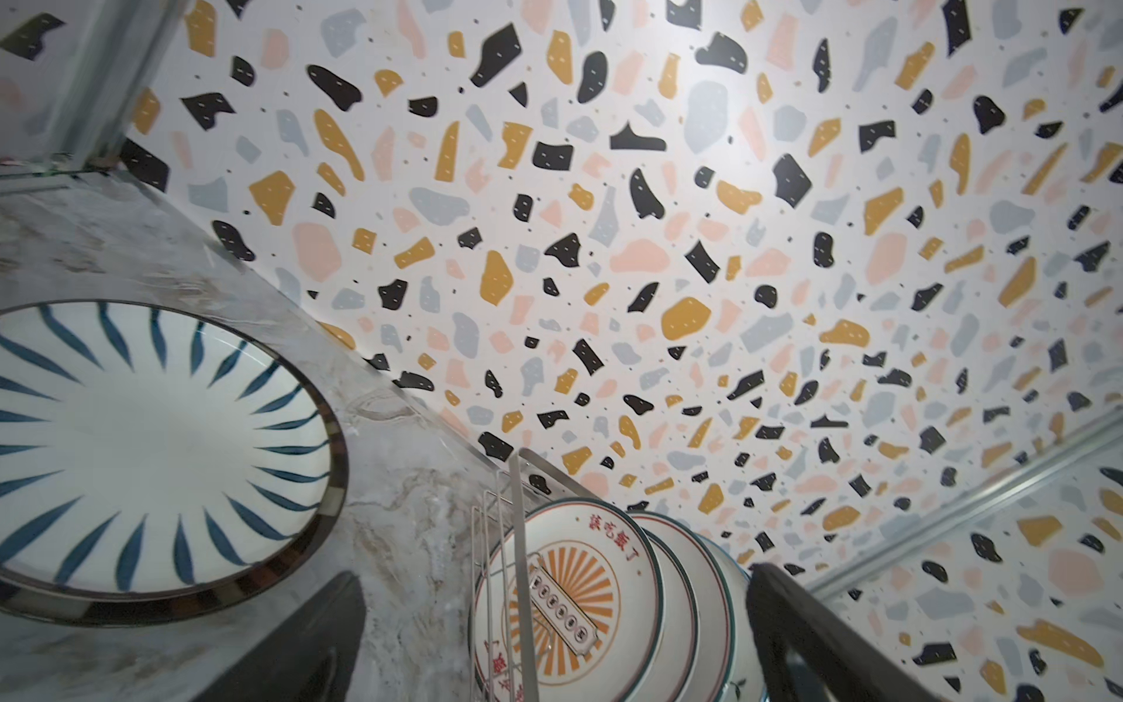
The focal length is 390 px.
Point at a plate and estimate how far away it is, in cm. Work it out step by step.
Position in the image: (173, 449)
Edges: (172, 310), (172, 596)
Apparent size = 596 - 310 = 286 px
True size: about 19.6 cm
Depth = focal length * true size / apparent size = 390 * 19.6 / 286 = 26.7 cm
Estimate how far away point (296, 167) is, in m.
0.42
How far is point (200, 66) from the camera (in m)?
0.38
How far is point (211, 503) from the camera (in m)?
0.26
